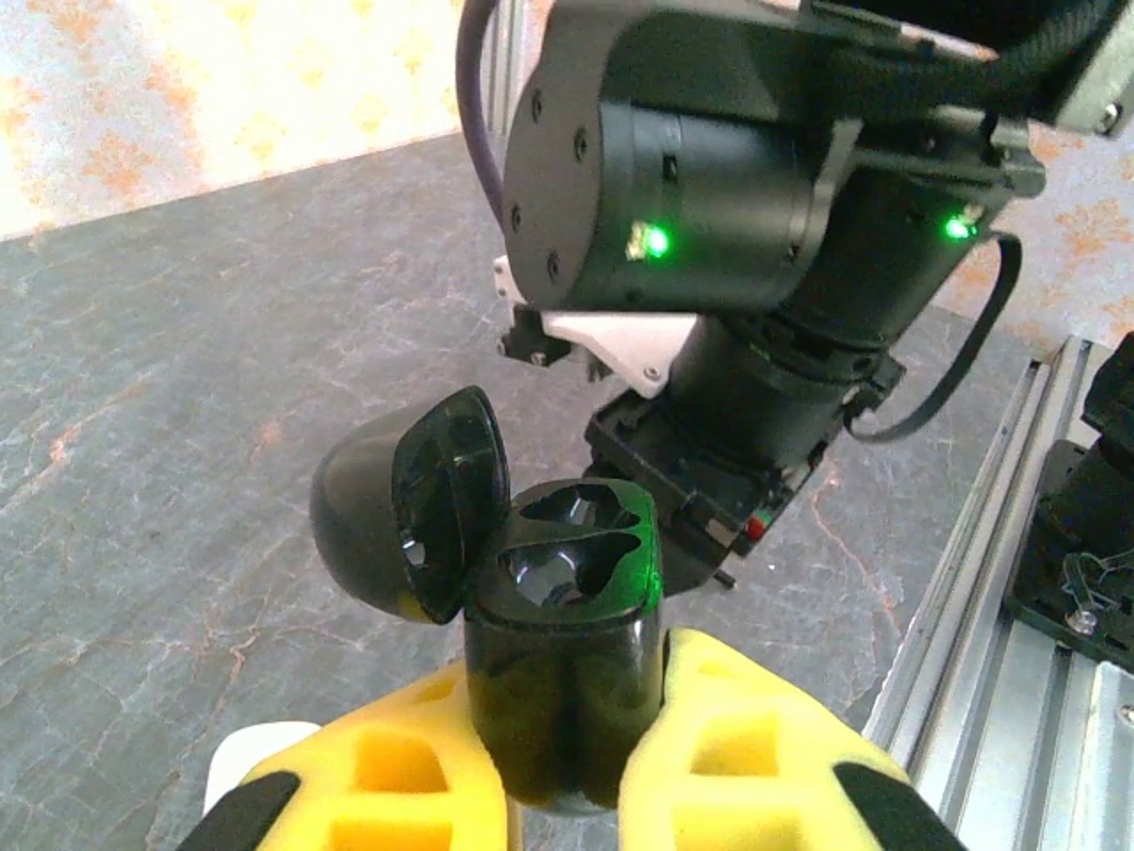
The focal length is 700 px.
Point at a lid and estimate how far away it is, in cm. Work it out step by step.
Location: (411, 491)
Opposite edges: (384, 416), (451, 618)
Apparent span = sqrt((451 - 384)^2 + (618 - 416)^2) = 213 px
Physical span ≈ 2.3 cm
Distance = focal length * physical span / apparent span = 700 * 2.3 / 213 = 7.6 cm
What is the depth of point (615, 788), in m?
0.069
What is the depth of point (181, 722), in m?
0.286
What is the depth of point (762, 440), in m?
0.220
